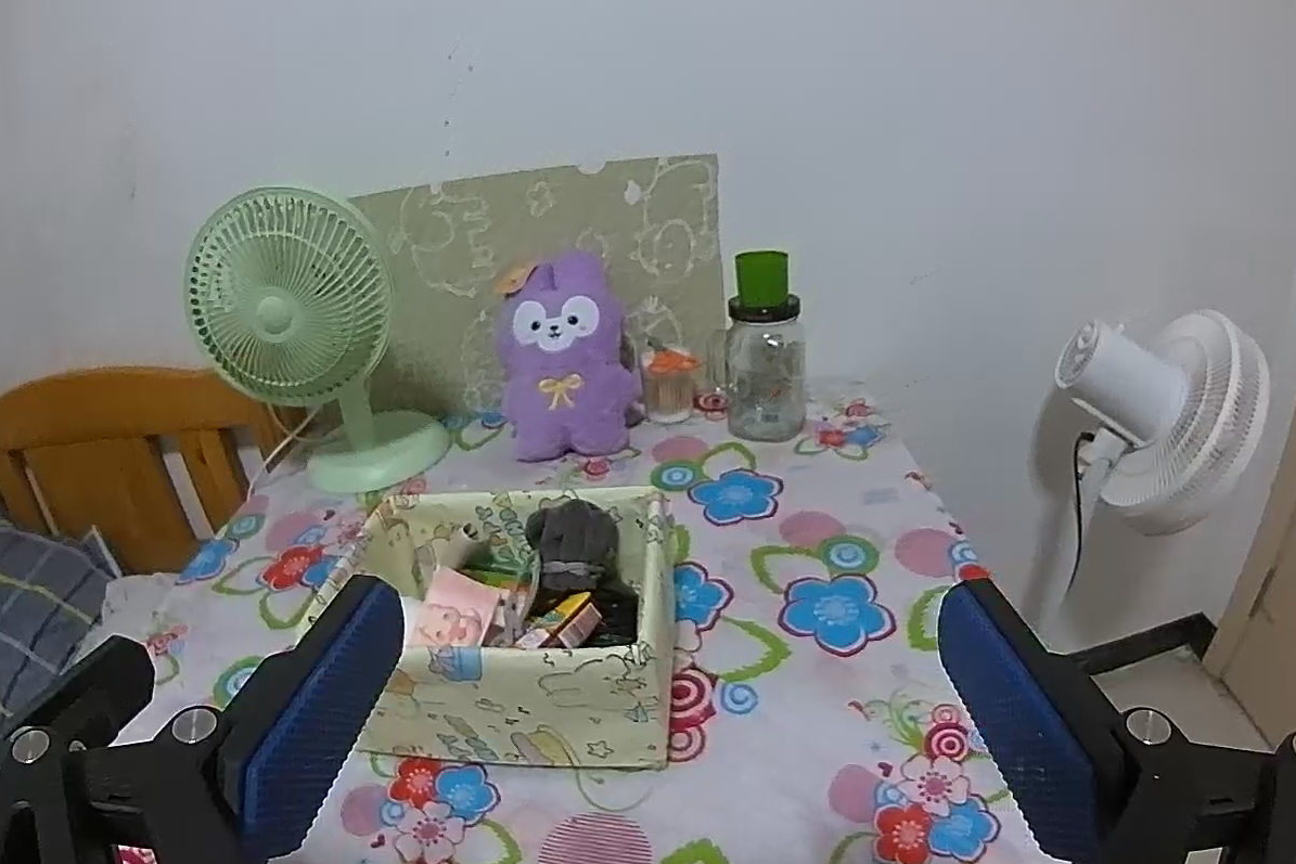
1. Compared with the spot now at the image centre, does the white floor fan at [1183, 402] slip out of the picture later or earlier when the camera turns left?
earlier
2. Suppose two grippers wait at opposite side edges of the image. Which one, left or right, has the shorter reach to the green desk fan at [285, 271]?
left
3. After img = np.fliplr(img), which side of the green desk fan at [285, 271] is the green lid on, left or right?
left
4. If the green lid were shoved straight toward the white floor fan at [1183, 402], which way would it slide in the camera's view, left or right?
right
